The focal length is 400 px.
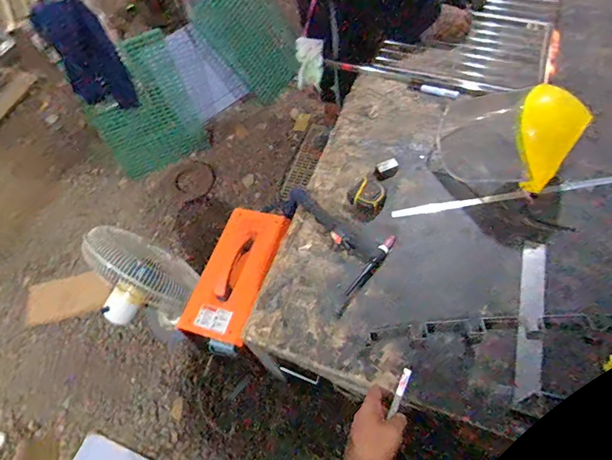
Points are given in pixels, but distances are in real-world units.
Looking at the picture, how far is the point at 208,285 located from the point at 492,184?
742mm

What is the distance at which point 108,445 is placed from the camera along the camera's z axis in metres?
1.438

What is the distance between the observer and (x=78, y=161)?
2.217 metres

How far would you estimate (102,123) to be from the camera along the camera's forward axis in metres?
1.875

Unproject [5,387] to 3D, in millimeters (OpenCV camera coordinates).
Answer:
(-1191, 621, 1582)

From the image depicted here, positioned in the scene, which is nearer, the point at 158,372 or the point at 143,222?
the point at 158,372

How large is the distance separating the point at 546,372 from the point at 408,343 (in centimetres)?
24.1

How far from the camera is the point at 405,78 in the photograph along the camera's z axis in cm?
110.5

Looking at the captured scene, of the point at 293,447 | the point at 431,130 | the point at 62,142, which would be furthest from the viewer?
the point at 62,142

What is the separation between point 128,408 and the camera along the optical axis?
150.3 cm

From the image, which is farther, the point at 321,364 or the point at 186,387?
the point at 186,387

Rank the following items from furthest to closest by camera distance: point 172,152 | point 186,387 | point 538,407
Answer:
point 172,152, point 186,387, point 538,407

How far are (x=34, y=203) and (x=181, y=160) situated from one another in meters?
0.798

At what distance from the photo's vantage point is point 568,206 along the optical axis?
2.863 feet

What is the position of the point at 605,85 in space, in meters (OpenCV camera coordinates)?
(0.787, -0.381, 1.052)

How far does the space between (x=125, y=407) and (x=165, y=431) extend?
18.8cm

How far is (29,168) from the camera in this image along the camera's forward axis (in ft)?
7.269

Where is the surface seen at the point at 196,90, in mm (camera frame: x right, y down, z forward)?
(-548, -694, 1996)

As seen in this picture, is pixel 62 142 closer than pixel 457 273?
No

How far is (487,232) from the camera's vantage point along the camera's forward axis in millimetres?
850

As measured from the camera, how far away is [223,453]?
1.385 metres

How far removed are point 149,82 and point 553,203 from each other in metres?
1.726

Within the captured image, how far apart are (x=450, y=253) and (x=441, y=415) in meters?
0.317
